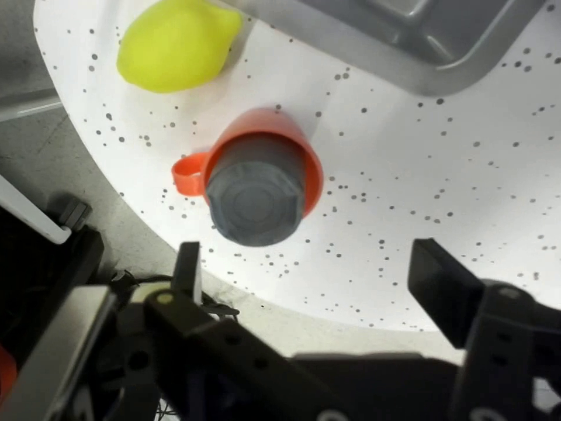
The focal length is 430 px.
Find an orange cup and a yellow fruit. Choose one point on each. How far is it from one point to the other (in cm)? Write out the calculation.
Orange cup: at (263, 120), depth ≈ 19.3 cm
Yellow fruit: at (178, 38), depth ≈ 17.7 cm
Gap in the image plane ≈ 4.7 cm
Depth gap = 19.3 - 17.7 = 1.6 cm
Straight-line distance = √(gap in the image plane² + depth gap²) = √(4.7² + 1.6²) = 5.0 cm
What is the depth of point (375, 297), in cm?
28.8
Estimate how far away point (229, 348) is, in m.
0.09
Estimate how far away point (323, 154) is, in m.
0.23
